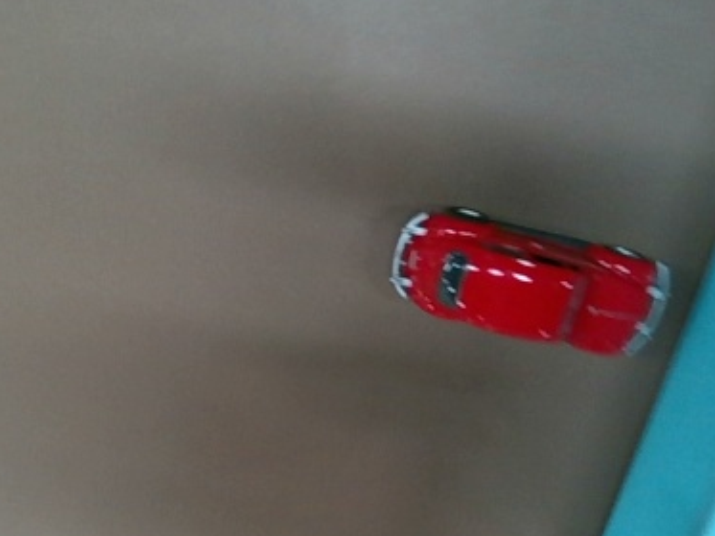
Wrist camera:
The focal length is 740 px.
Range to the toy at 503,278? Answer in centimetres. Maybe 29.7 cm.
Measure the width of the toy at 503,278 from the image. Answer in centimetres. Around 4.5 cm, I'd say.
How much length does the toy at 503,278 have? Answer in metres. Best guess, 0.112 m.
